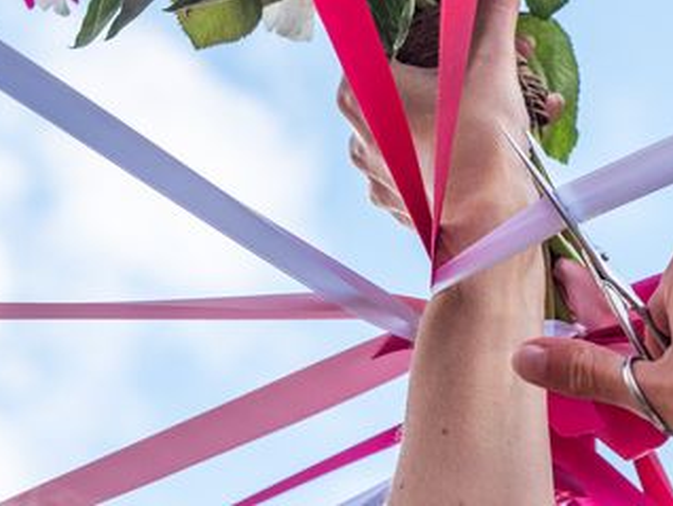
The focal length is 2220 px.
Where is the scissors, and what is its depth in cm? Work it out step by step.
Pixel: (597, 265)
Endpoints: (506, 132), (659, 354)
Size in the image = √((659 − 506)² + (354 − 132)²) = 270 px
Physical size ≈ 10.3 cm
Distance = focal length × physical size / size in the image = 2220 × 10.3 / 270 = 84.7 cm
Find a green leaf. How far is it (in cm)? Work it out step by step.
Pixel: (555, 79)
Endpoints: (544, 20), (568, 159)
Size in the image = √((568 − 544)² + (159 − 20)²) = 141 px
Physical size ≈ 7.0 cm
Distance = focal length × physical size / size in the image = 2220 × 7.0 / 141 = 110.2 cm
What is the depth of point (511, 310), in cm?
95.1
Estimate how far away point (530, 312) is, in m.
0.965
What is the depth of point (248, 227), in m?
0.887
